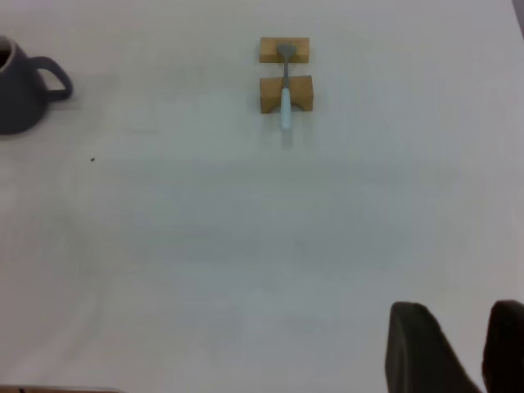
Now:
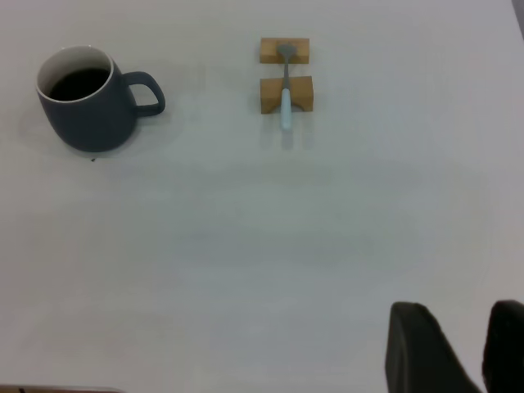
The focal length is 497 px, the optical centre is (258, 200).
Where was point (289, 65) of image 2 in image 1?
[289, 65]
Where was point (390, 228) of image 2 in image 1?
[390, 227]
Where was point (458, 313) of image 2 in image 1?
[459, 313]
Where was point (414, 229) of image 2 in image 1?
[414, 229]
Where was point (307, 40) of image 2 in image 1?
[307, 39]
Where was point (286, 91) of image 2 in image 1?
[285, 90]
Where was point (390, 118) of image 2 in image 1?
[390, 117]
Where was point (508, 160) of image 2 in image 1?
[508, 159]
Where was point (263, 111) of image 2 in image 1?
[262, 111]
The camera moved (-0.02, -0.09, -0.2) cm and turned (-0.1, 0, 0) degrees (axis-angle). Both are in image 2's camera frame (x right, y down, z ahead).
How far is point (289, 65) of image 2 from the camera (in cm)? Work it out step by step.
Same point in image 1: (289, 65)
Lens distortion: small
Corrected for the turn = (289, 65) rotated by (0.1, 0, 0) degrees = (289, 64)
Disparity in y = 64 - 65 = -1 px, too small to triangulate
Estimated depth ≈ 62.6 cm
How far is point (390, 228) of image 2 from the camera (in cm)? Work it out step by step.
Same point in image 1: (390, 227)
Lens distortion: small
Corrected for the turn = (390, 227) rotated by (0.1, 0, 0) degrees = (390, 226)
Disparity in y = 226 - 228 = -2 px, too small to triangulate
Estimated depth ≈ 51.4 cm
